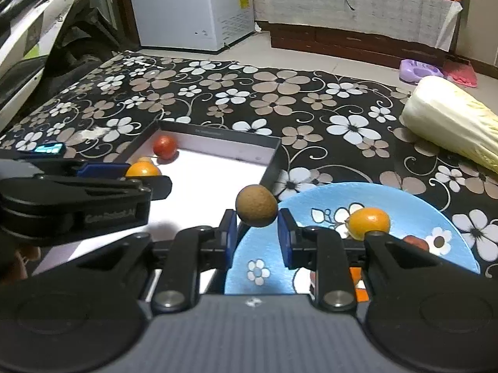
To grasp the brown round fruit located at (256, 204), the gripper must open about 2.3 cm.
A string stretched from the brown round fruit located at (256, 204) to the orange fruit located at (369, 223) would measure 13.2 cm.
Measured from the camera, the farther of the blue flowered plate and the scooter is the scooter.
